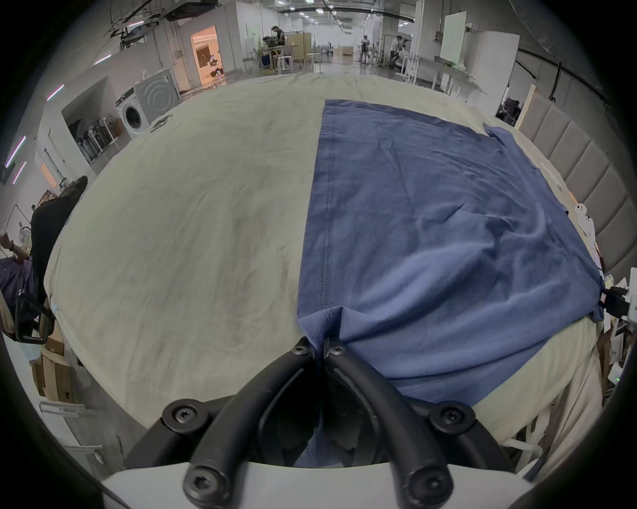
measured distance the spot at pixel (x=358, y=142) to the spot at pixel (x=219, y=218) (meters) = 0.190
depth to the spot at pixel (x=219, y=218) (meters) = 0.159
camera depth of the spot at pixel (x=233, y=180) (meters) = 0.184
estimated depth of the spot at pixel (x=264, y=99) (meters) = 0.350
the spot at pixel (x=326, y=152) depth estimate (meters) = 0.202
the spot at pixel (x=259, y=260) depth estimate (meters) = 0.142
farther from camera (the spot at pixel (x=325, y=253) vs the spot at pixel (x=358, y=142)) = spot at pixel (x=358, y=142)
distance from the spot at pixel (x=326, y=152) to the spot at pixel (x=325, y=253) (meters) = 0.135
